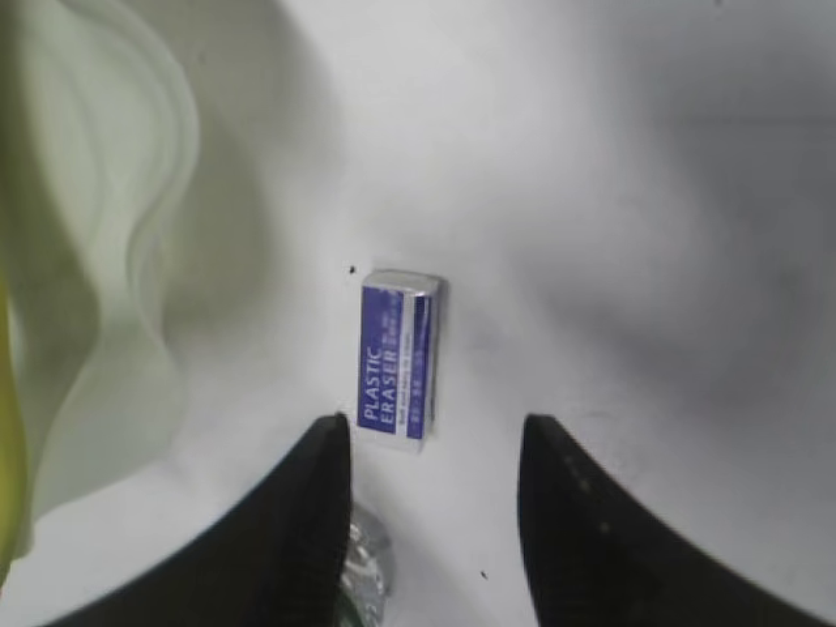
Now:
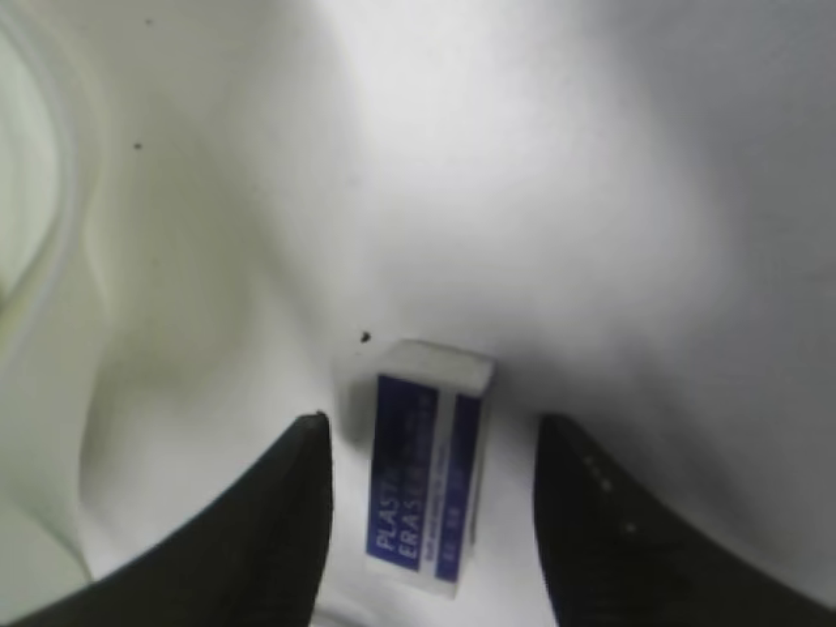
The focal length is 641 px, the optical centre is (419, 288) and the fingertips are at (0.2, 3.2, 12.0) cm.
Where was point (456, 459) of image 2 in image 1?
[417, 342]
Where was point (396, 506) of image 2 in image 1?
[377, 383]
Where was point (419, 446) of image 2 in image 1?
[392, 335]
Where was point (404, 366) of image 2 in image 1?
[379, 280]
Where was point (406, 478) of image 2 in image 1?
[384, 361]
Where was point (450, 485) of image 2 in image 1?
[414, 362]
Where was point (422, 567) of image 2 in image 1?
[397, 430]
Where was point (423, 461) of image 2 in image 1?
[395, 347]
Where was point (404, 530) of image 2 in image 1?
[383, 402]
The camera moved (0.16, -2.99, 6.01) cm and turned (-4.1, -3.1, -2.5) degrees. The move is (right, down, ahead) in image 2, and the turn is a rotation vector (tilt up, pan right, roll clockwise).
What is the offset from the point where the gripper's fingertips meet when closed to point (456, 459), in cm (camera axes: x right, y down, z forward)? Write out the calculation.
Match in image 1: (417, 342)
Lens distortion: small
Without the rotation = (417, 342) rotated by (4.1, 3.1, 2.5) degrees = (450, 297)
Disparity in y = 297 - 459 = -162 px
Pixels from centre = 297 - 288 = 9 px
Depth = (focal length * move down - pixels from centre * move ahead) / disparity = (641 * (-2.99) - 9 * 6.01) / (-162) = (-1916.59 - 54.09) / (-162) = -1970.68 / (-162) = 12.2 cm
Right of the camera = (x - centre x) * depth / focal length = (456 - 419) * 12.2 / 641 = 0.7 cm
Down from the camera = (y - centre y) * depth / focal length = (459 - 288) * 12.2 / 641 = 3.3 cm
From the fingertips = (right, down, depth) - fingertips = (0.7, 3.3, 12.2) - (0.2, 3.2, 12.0) = (0.5, 0.1, 0.2) cm
Between the fingers? yes
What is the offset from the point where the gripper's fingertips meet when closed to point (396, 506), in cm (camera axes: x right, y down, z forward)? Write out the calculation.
Match in image 1: (377, 383)
Lens distortion: small
Without the rotation = (377, 383) rotated by (4.1, 3.1, 2.5) degrees = (409, 335)
Disparity in y = 335 - 506 = -171 px
Pixels from centre = 335 - 288 = 47 px
Depth = (focal length * move down - pixels from centre * move ahead) / disparity = (641 * (-2.99) - 47 * 6.01) / (-171) = (-1916.59 - 282.47) / (-171) = -2199.06 / (-171) = 12.9 cm
Right of the camera = (x - centre x) * depth / focal length = (396 - 419) * 12.9 / 641 = -0.5 cm
Down from the camera = (y - centre y) * depth / focal length = (506 - 288) * 12.9 / 641 = 4.4 cm
From the fingertips = (right, down, depth) - fingertips = (-0.5, 4.4, 12.9) - (0.2, 3.2, 12.0) = (-0.7, 1.2, 0.9) cm
Between the fingers? maybe
